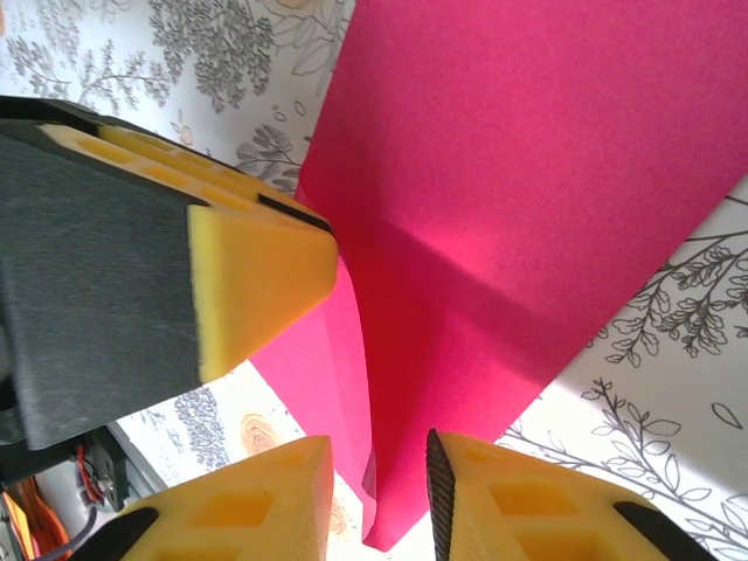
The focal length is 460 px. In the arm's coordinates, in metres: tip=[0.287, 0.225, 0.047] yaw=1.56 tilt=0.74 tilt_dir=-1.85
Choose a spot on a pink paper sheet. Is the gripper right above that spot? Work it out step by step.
Pink paper sheet: at (516, 157)
Going straight down, the gripper lands at: (472, 388)
Gap right in the image ≈ 0.008 m
Gap up in the image ≈ 0.058 m
Image right, in the arm's axes = (cos(yaw), sin(yaw)) = (cos(1.56), sin(1.56)) = (0.011, 1.000)
Image up, in the arm's axes = (-sin(yaw), cos(yaw)) = (-1.000, 0.011)
Move = gap right * image right + gap up * image up = 0.008 * (0.011, 1.000) + 0.058 * (-1.000, 0.011) = (-0.058, 0.009) m
New position = tip + move = (0.287, 0.225) + (-0.058, 0.009) = (0.229, 0.234) m
Distance to move = sqrt((-0.058)^2 + 0.009^2) = 0.059 m
Lined up (within 0.02 m)? 0.059 >= 0.02, so no
